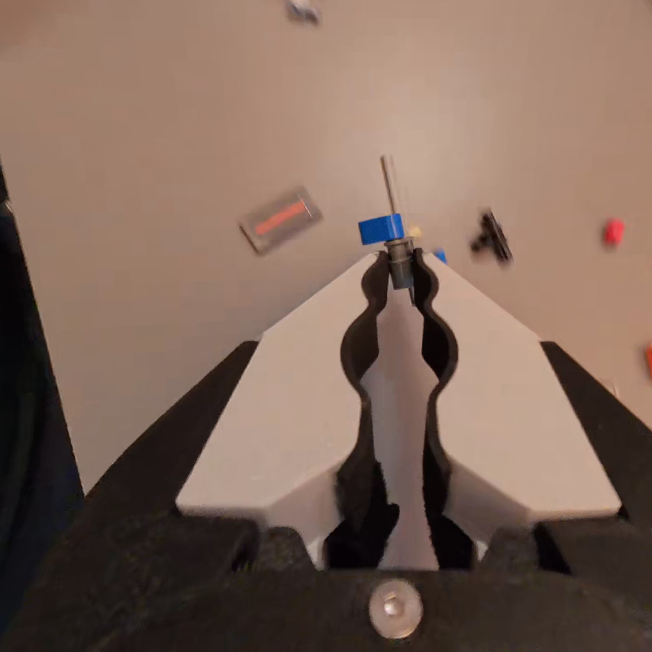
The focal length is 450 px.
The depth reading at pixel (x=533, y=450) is 6.8 cm.
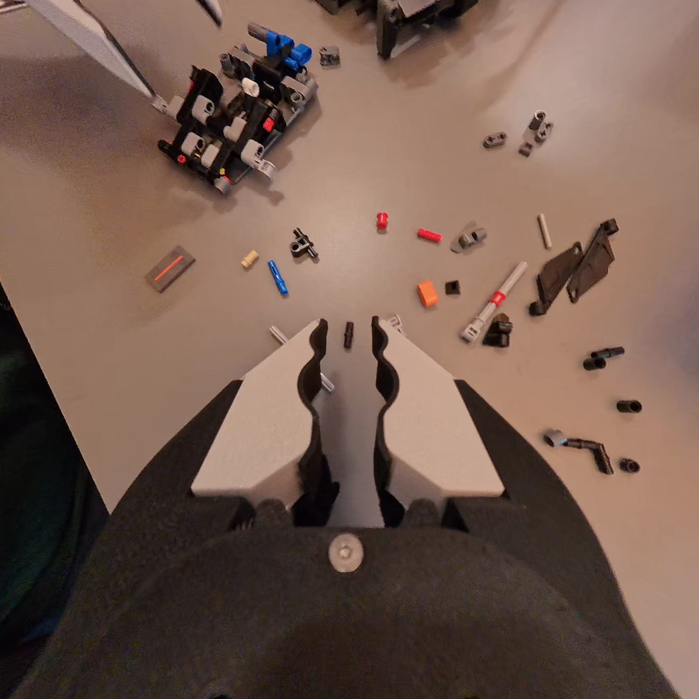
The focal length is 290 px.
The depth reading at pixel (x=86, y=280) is 20.2 cm.
